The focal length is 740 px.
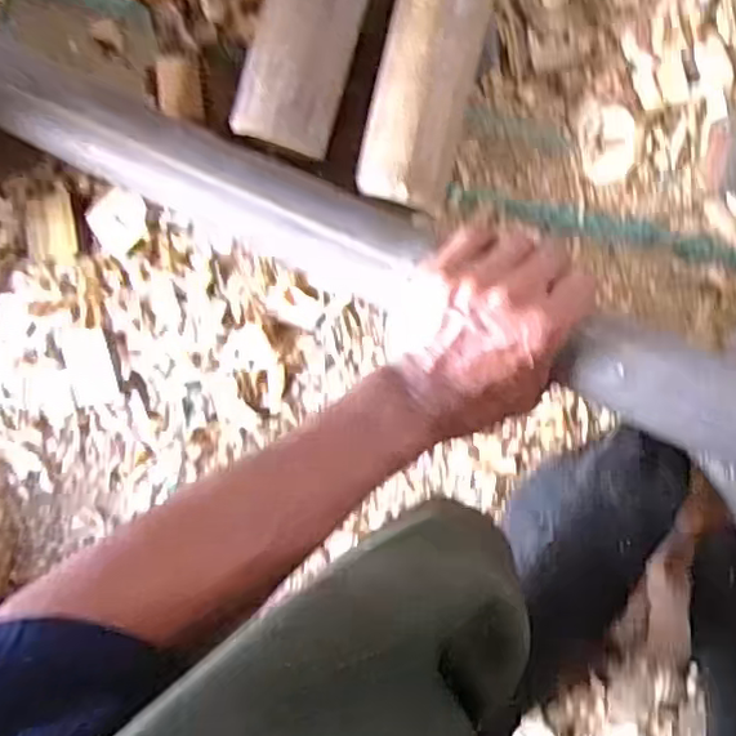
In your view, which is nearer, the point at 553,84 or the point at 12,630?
the point at 12,630

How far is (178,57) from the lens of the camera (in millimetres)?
561

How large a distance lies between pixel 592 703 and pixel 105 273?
1.514 ft

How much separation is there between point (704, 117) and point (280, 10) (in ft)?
0.94

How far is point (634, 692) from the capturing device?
19.64 inches

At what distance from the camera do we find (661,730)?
0.49 metres

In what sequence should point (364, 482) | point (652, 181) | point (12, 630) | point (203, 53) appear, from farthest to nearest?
point (203, 53) > point (652, 181) > point (364, 482) > point (12, 630)

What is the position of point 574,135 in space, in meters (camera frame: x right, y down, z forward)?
(0.146, -0.164, 0.497)

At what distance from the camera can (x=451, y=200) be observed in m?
0.51

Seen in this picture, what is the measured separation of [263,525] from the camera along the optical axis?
0.36m

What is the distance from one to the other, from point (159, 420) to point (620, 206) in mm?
365

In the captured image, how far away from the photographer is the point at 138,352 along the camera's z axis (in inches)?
22.72

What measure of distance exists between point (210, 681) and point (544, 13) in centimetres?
47.2

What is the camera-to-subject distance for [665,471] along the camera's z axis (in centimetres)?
43.4

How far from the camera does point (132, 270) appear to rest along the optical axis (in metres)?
0.58

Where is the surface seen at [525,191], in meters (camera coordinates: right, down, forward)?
(0.113, -0.125, 0.506)

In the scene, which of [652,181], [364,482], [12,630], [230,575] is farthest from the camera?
[652,181]

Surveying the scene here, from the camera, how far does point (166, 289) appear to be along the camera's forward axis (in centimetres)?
57.1

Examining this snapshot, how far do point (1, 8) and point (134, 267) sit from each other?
0.22 metres

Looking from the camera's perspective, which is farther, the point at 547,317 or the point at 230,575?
the point at 547,317

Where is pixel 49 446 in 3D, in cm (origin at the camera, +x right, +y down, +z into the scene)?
(-22.0, 5.5, 59.8)

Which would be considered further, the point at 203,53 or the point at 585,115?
the point at 203,53

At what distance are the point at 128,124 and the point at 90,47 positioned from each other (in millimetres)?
123
